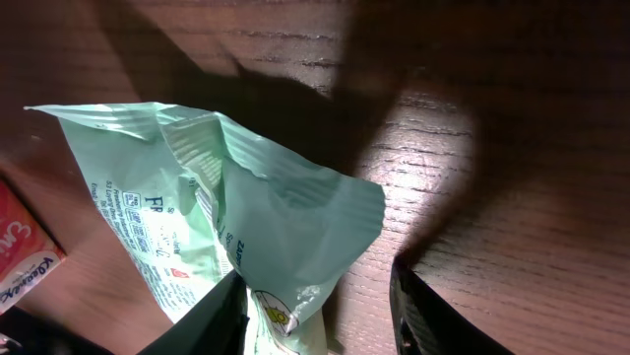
Q1. Quick one: gripper-relative move to the pale green wipes pack at (198, 186), all three components (inches)?
A1. Left 1.3 inches / up 1.2 inches / forward 0.4 inches.

Q2. How much approach distance remains between the fingertips and the packet at (31, 255) (inches)?
A2. Around 2.9 inches.

Q3. Where does the packet at (31, 255) sit, left or right, with respect to the gripper?
A3. Left.

